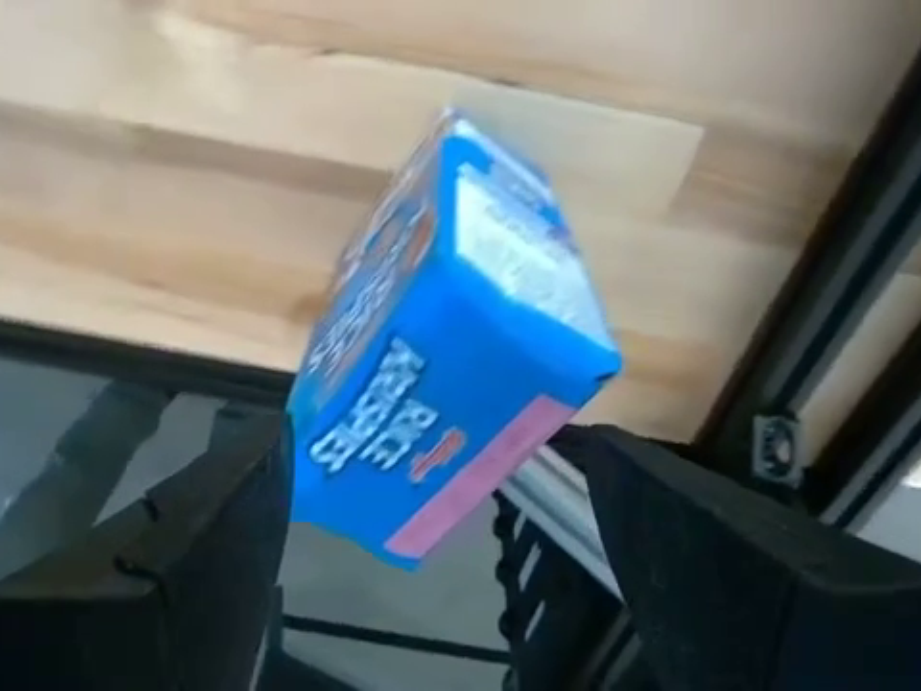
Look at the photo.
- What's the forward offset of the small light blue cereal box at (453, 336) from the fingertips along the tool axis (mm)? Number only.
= 7
